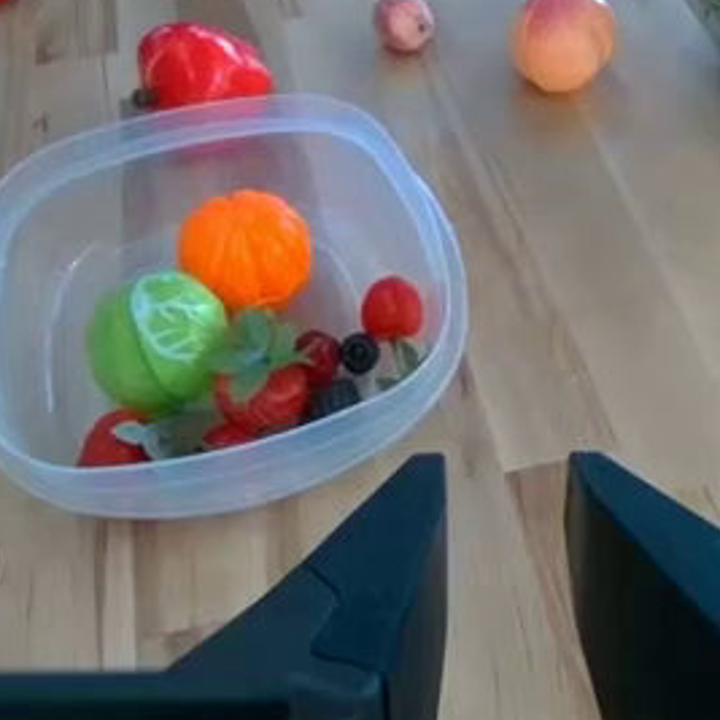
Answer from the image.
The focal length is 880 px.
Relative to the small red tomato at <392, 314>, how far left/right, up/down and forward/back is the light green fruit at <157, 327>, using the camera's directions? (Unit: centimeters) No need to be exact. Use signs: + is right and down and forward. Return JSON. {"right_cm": -8, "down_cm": 1, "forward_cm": -4}
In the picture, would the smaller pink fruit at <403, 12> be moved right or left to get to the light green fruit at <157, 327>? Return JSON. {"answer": "left"}
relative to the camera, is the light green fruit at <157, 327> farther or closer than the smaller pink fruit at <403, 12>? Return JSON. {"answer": "closer"}
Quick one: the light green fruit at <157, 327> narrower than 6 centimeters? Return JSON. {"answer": true}
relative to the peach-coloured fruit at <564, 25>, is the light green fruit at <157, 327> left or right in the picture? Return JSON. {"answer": "left"}
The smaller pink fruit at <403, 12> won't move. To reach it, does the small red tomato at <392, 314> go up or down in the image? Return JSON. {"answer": "up"}
